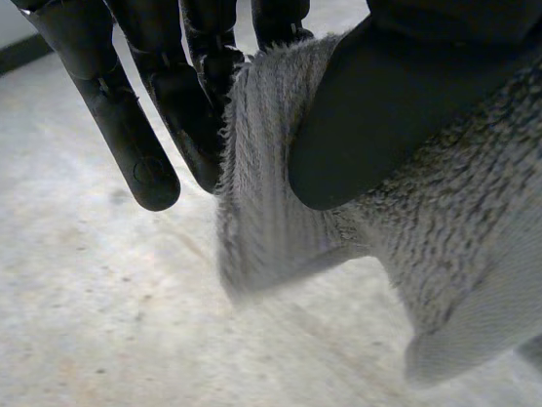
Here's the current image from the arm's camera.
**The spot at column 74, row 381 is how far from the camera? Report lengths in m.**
0.631 m

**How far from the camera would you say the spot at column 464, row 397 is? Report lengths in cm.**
60.0 cm

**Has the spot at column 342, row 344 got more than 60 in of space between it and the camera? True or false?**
False

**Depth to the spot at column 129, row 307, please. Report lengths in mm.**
708 mm

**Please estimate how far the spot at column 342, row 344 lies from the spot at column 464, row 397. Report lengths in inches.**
7.8 in

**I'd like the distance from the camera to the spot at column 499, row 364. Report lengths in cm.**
62.9 cm

